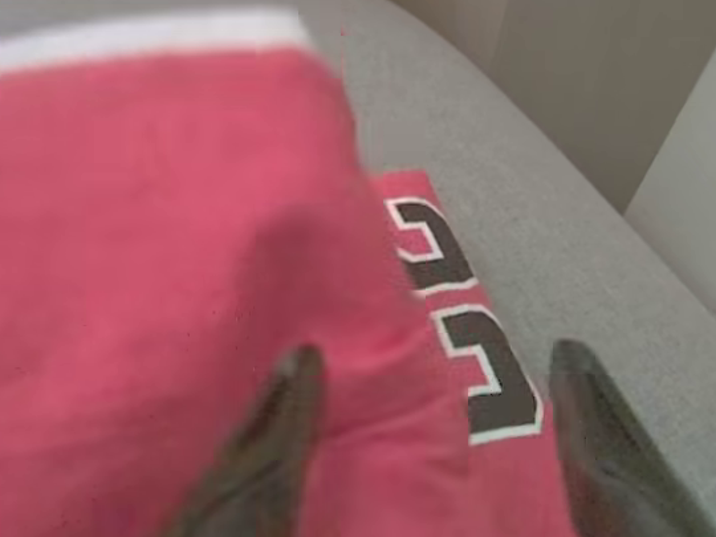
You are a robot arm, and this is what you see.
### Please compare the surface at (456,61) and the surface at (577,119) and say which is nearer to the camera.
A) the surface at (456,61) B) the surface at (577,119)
A

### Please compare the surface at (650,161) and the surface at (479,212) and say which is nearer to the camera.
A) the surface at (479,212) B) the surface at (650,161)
A

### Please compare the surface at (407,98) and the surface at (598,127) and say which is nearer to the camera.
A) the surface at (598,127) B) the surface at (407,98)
B

